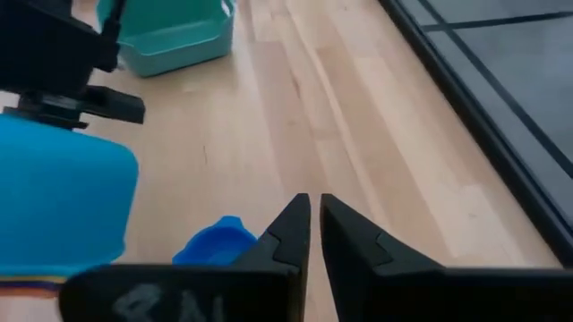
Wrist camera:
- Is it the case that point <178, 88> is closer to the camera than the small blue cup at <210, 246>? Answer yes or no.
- No
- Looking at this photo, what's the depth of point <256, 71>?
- Close to 38.4 centimetres.
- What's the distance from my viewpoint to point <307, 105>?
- Around 35.6 centimetres.
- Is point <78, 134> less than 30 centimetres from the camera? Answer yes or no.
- Yes
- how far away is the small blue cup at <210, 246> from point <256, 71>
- It's about 24.0 centimetres.
